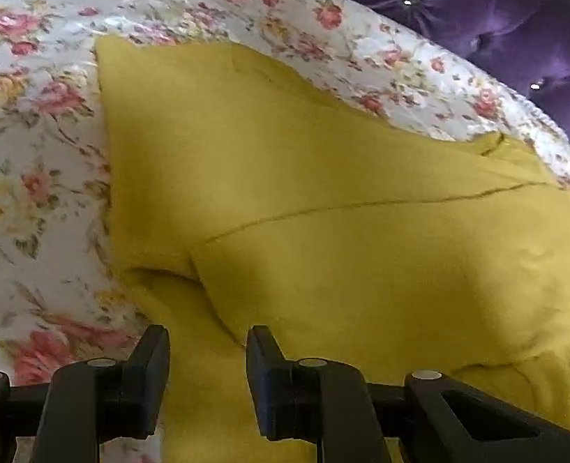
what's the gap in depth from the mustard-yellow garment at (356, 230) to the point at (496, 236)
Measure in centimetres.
6

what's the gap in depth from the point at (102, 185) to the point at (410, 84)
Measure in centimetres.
22

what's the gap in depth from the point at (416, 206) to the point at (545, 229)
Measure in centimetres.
6

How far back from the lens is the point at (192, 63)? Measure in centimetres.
28

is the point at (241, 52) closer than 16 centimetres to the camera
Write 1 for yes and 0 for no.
0

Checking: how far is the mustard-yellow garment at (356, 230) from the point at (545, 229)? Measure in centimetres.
19

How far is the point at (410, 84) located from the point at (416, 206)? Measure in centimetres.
17

